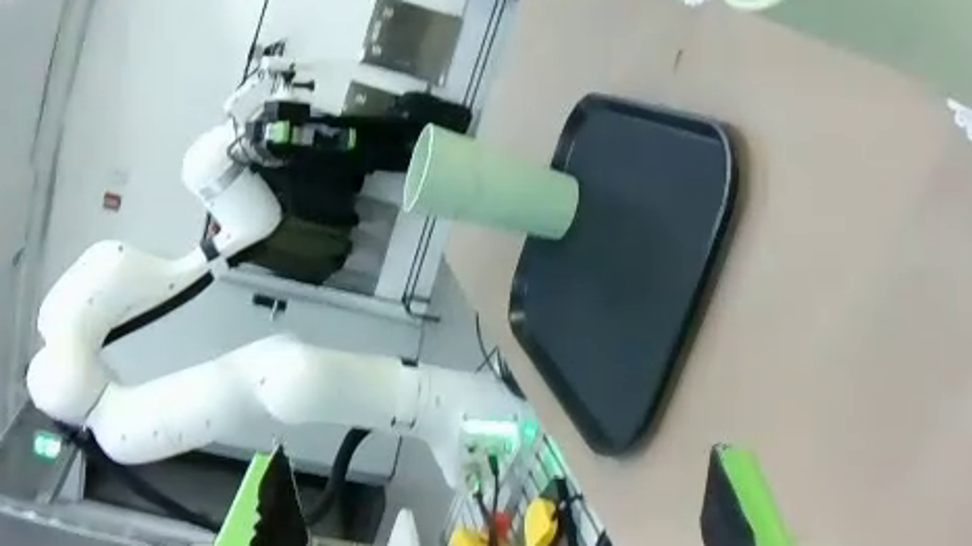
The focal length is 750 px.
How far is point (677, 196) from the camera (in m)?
0.554
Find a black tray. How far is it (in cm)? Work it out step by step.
Location: (606, 296)
Endpoints: (570, 414), (669, 113)
Size in pixels = √((669 - 570)² + (414 - 113)²) = 317 px
Actual size ≈ 26.0 cm
Depth = focal length × actual size / size in pixels = 750 × 26.0 / 317 = 61.5 cm
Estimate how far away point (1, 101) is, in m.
2.981
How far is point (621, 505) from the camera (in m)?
0.528
